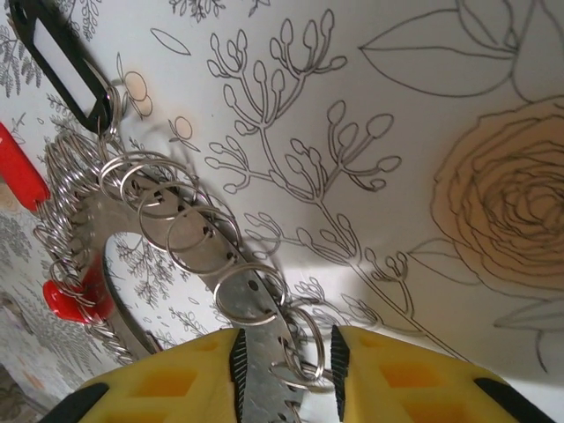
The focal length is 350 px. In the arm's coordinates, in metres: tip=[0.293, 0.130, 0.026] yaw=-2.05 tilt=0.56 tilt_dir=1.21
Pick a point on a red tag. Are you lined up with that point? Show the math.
Red tag: pixel (18, 172)
Spot straight below the gripper: (316, 304)
Offset right in the picture ≈ -0.158 m
Offset up in the picture ≈ 0.016 m
Picture right, in the arm's axes = (cos(yaw), sin(yaw)) = (cos(-2.05), sin(-2.05)) = (-0.461, -0.887)
Picture up, in the arm's axes = (-sin(yaw), cos(yaw)) = (0.887, -0.461)
Move = offset right × picture right + offset up × picture up = -0.158 × (-0.461, -0.887) + 0.016 × (0.887, -0.461) = (0.087, 0.133) m
Target = tip + move = (0.293, 0.130) + (0.087, 0.133) = (0.380, 0.263) m
Length of the move = √(0.087² + 0.133²) = 0.159 m
Lined up (within 0.02 m)? 0.159 ≥ 0.02, so no
